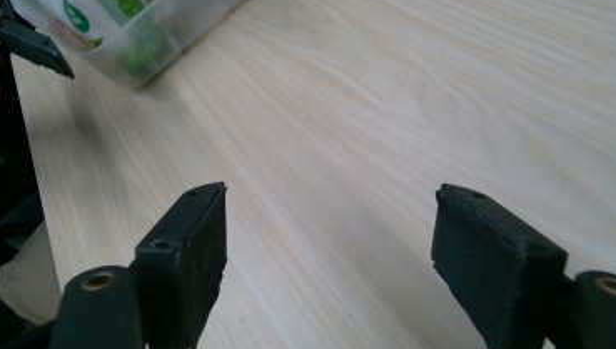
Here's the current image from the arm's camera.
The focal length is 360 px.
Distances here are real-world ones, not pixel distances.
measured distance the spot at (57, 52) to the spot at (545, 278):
9.8 inches
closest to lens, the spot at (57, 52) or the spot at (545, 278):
The spot at (545, 278)
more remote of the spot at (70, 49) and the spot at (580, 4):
The spot at (70, 49)
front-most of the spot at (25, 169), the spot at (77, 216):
The spot at (77, 216)
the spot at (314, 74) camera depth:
9.6 inches
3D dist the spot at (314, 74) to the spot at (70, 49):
7.2 inches
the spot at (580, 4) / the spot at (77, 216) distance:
13.5 inches
